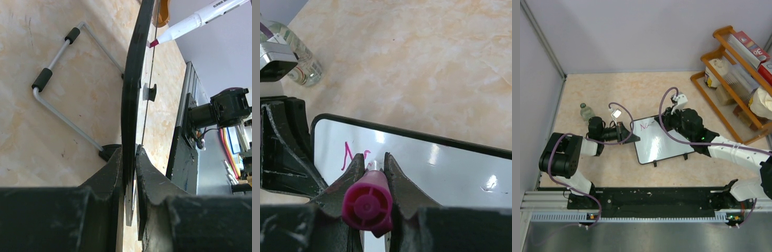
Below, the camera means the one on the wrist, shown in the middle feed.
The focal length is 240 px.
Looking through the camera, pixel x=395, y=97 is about 40 centimetres away.
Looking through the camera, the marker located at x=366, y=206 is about 7 centimetres away.
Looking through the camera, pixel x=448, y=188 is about 19 centimetres away.
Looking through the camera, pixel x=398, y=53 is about 44 centimetres away.
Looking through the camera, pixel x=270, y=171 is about 26 centimetres away.
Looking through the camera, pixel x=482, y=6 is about 42 centimetres away.
